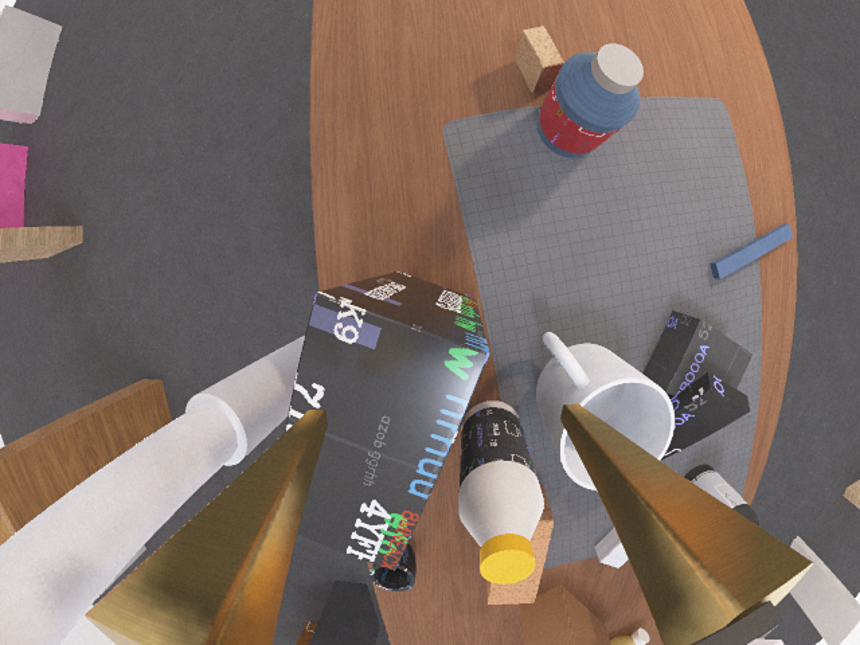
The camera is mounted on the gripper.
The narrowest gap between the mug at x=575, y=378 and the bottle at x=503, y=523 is 20 mm.
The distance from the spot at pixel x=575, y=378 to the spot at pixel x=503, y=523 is 106 mm.
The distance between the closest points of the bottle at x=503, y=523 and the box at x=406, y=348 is 28 mm.
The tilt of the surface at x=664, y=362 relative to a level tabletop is 90 deg.
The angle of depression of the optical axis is 78 deg.
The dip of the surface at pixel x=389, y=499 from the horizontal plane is 0 deg.
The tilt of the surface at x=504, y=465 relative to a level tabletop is 90 deg.
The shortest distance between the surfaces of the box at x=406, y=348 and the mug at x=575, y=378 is 55 mm.
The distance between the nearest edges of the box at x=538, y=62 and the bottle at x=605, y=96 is 9 mm.
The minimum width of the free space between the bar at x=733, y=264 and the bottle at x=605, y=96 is 160 mm.
